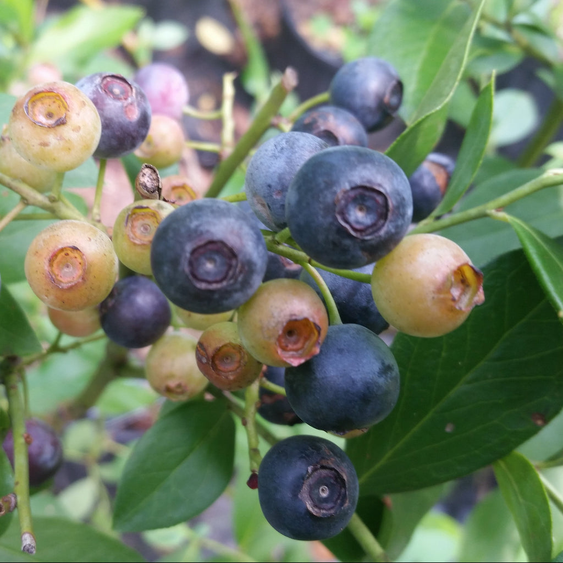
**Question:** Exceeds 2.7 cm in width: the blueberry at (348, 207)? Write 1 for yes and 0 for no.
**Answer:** 0

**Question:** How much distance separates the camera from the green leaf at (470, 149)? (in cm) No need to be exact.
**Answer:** 14 cm.

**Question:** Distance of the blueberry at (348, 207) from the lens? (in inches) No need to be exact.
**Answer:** 4 in.

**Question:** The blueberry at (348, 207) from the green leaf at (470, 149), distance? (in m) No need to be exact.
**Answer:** 0.05 m.

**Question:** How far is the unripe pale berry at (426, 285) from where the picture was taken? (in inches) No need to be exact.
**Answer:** 4 in.

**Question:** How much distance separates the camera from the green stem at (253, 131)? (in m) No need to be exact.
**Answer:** 0.15 m.

